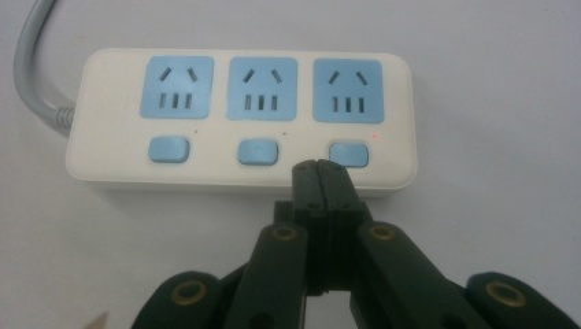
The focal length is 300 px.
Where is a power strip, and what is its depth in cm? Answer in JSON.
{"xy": [240, 115], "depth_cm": 14.1}
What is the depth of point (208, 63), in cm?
14.8
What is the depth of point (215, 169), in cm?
13.6
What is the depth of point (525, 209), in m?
0.160
